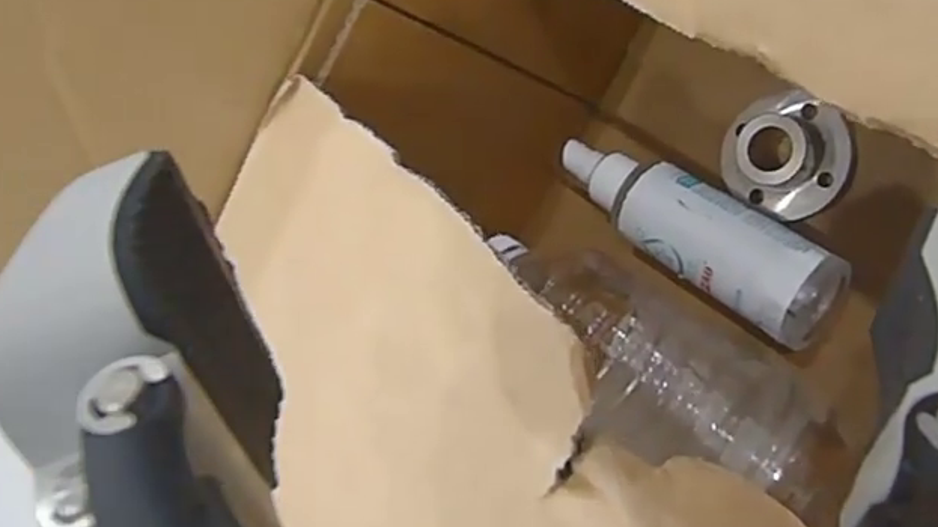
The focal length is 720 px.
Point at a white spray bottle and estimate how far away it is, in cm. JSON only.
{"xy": [702, 238], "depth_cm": 28.8}
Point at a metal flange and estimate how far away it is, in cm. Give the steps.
Pixel: (783, 149)
Endpoints: (733, 126), (850, 185)
Span in the image = sqrt((850 - 733)^2 + (185 - 126)^2) = 131 px
Physical span: about 5.3 cm
Distance from the camera = focal length * physical span / span in the image = 720 * 5.3 / 131 = 29.1 cm
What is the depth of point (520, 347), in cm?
17.0
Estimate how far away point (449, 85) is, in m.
0.308
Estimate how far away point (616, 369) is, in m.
0.283
